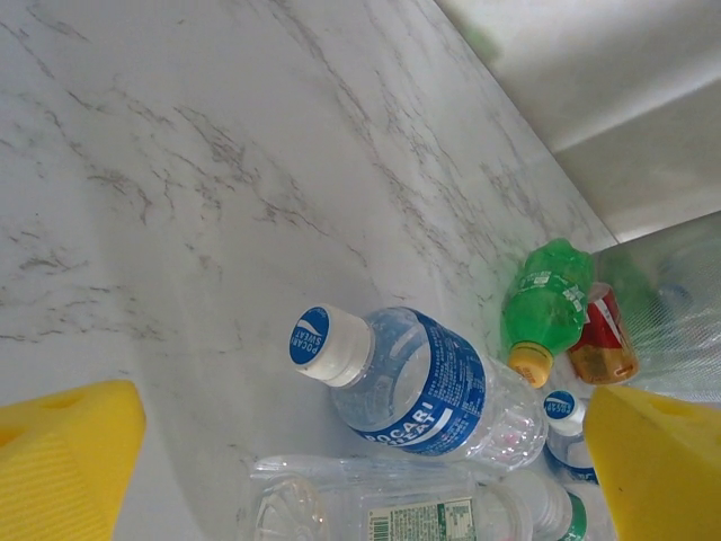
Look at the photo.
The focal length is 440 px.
**Question:** Which way would you flick the red-labelled bottle near (603, 338), left or right from the camera's view, to shrink its gap to the blue-labelled bottle near (423, 389)?
**Answer:** Left

**Question:** Sweeping your eyes across from the left edge, would the red-labelled bottle near (603, 338) be seen before or after the midpoint?
**Answer:** After

**Question:** If this photo were mirrored by mistake, on which side of the blue-labelled bottle near (423, 389) would the green bottle near (546, 299) appear, left or right?
**Answer:** Left

**Question:** If both were identical tools, which would look larger to this wrist camera, the blue-labelled bottle near (423, 389) or the red-labelled bottle near (603, 338)?
**Answer:** The blue-labelled bottle

**Question:** For a narrow frame that holds only half the photo, right or left, which half should go in so the green bottle near (546, 299) is included?
**Answer:** Right

